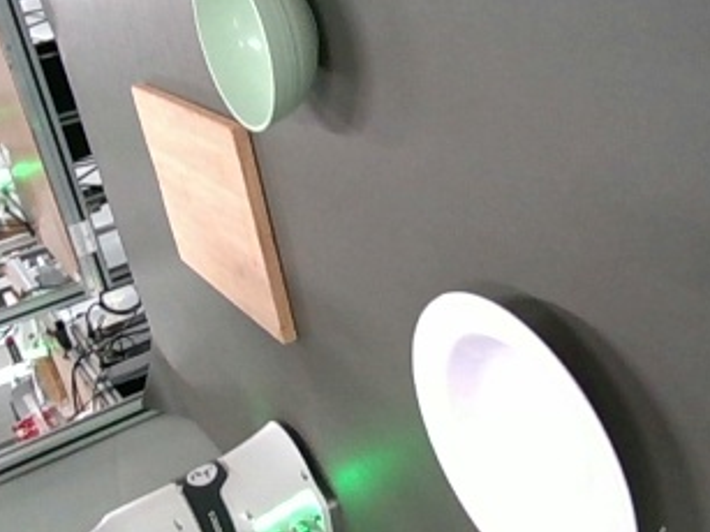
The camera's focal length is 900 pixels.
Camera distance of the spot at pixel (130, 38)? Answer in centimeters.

Roughly 111.7 centimeters from the viewpoint.

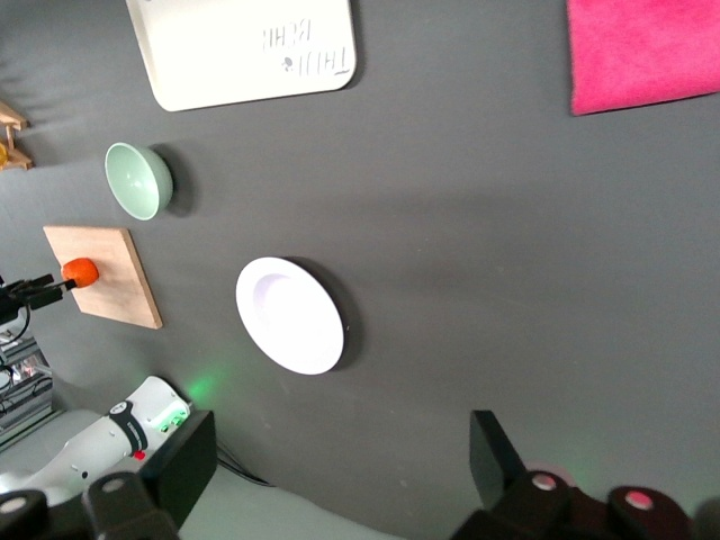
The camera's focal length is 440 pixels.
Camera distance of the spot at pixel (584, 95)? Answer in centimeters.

Roughly 41.1 centimeters from the viewpoint.

